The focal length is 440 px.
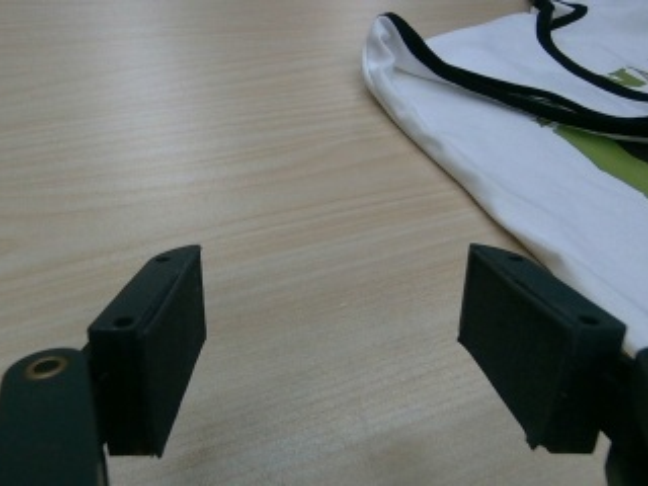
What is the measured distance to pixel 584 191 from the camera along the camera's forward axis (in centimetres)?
20.5

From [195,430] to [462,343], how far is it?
0.072 metres

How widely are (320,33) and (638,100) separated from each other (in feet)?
0.665

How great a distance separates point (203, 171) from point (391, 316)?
10.3 cm

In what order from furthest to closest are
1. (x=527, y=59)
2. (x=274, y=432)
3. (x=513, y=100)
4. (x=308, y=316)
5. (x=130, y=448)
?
(x=527, y=59) > (x=513, y=100) > (x=308, y=316) > (x=274, y=432) > (x=130, y=448)

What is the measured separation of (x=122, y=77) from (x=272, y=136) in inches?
3.92

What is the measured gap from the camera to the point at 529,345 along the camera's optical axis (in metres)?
0.079

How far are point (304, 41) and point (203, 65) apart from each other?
0.255 ft

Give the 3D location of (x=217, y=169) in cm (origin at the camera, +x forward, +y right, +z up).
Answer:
(19.1, -4.7, 3.3)

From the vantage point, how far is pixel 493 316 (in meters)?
0.091

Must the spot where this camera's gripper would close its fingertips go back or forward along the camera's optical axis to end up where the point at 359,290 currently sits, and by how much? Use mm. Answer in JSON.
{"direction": "forward", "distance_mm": 39}

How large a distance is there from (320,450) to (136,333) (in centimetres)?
7.0

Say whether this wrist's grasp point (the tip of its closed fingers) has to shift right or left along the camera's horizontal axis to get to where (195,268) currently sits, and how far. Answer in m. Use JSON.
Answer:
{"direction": "left", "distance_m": 0.031}

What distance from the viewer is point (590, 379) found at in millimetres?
71

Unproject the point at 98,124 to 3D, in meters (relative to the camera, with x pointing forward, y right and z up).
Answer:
(0.205, -0.109, 0.057)

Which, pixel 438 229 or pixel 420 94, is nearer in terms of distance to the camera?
pixel 438 229

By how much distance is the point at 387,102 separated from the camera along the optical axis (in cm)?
23.7

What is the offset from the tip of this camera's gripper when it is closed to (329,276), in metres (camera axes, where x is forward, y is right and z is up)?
(0.042, -0.002, -0.004)

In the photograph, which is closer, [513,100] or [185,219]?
[185,219]

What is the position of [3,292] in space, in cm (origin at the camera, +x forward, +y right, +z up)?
(13.5, -10.3, -1.6)

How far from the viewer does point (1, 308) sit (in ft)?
0.430

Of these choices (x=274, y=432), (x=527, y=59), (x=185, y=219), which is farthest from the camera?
(x=527, y=59)

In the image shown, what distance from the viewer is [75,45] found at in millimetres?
261

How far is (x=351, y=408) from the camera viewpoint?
4.87 inches

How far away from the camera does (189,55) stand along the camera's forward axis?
266 mm

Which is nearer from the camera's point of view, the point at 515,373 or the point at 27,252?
the point at 515,373

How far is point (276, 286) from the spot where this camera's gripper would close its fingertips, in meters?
0.042
